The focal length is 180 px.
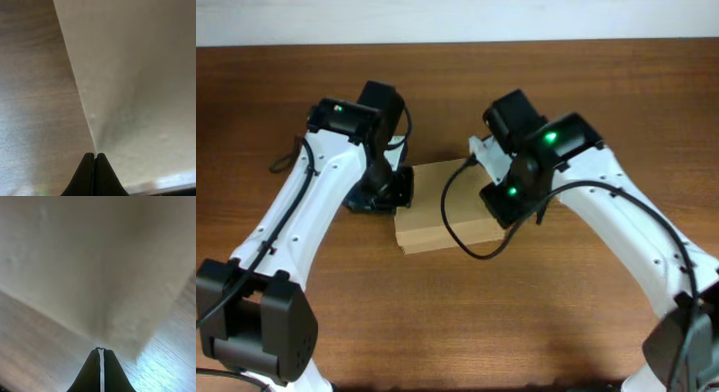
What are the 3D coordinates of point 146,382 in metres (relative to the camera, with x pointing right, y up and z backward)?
(0.073, -0.132, -0.261)

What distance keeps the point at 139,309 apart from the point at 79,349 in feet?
0.356

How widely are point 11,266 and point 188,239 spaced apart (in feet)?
0.755

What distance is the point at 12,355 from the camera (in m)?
0.292

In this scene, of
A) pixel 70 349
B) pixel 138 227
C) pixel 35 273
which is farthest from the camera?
pixel 70 349

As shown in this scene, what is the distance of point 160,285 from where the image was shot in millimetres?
220

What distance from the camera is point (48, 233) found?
0.226 m

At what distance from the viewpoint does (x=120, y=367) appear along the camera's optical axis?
7.1 cm

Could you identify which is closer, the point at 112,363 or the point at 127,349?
the point at 112,363

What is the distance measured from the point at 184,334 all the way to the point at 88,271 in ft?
0.499

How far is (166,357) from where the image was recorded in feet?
0.805

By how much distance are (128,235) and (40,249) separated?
116 mm

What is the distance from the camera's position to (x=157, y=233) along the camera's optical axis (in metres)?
0.204

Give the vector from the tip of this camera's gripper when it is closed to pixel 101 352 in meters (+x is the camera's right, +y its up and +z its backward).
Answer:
(0.003, -0.052, -0.166)

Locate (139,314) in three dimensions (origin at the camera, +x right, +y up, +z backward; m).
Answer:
(0.055, -0.027, -0.235)

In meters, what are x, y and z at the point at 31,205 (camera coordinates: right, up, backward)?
(-0.083, 0.110, -0.221)

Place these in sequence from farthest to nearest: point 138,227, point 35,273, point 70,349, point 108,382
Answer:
point 70,349, point 35,273, point 138,227, point 108,382

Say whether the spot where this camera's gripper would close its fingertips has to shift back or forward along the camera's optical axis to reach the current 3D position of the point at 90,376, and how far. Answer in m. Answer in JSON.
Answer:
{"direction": "back", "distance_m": 0.030}

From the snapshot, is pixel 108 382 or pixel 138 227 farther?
pixel 138 227

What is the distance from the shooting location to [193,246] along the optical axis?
0.661ft

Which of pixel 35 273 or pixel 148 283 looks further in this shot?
pixel 35 273

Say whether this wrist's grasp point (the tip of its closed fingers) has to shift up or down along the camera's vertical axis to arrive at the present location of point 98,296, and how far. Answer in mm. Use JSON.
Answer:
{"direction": "up", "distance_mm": 31}

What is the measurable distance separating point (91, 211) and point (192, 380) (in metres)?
0.268

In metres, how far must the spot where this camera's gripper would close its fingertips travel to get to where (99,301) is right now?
0.147

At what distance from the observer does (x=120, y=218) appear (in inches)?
8.13

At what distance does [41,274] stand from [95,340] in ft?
0.396

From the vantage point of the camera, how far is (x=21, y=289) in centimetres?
25.5
